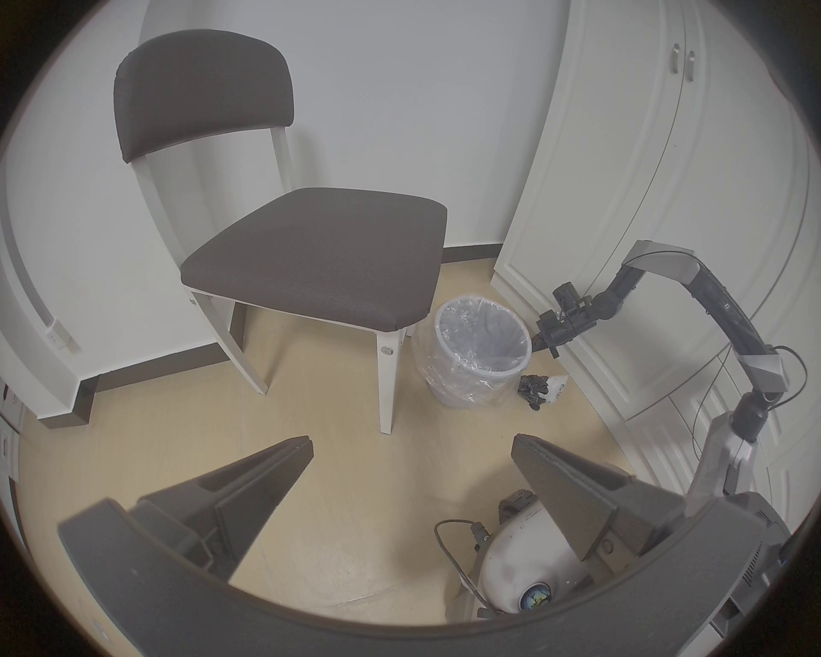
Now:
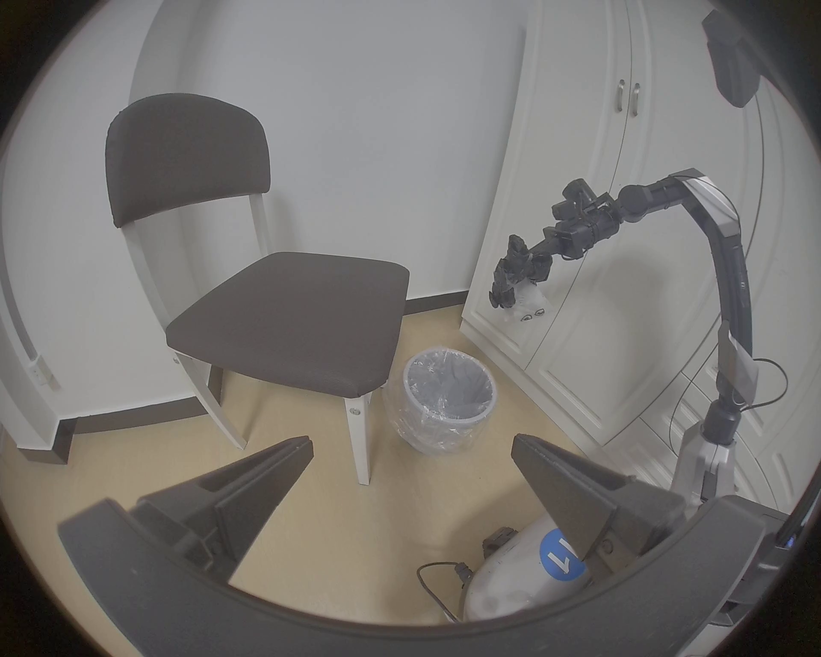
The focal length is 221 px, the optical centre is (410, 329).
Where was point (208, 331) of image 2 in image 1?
[225, 262]
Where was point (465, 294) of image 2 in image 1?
[498, 247]
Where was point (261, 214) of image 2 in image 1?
[284, 149]
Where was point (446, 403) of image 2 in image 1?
[475, 355]
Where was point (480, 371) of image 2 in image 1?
[516, 324]
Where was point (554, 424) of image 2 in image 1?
[580, 391]
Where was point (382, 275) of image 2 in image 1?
[418, 208]
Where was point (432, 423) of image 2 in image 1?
[463, 372]
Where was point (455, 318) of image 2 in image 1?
[486, 271]
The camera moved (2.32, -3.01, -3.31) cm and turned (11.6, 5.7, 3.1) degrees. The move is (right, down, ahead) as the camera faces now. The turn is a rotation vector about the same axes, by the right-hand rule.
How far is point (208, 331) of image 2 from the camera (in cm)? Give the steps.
In image 1: (225, 262)
Lens distortion: too large to triangulate
Depth by eye ≈ 24.2 cm
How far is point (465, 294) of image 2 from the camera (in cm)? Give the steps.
In image 1: (498, 247)
Lens distortion: small
Corrected for the turn = (498, 247) rotated by (-11.6, -5.7, -3.1) degrees = (467, 293)
Disparity in x = 467 - 465 = 2 px, too small to triangulate
Depth by eye ≈ 130.5 cm
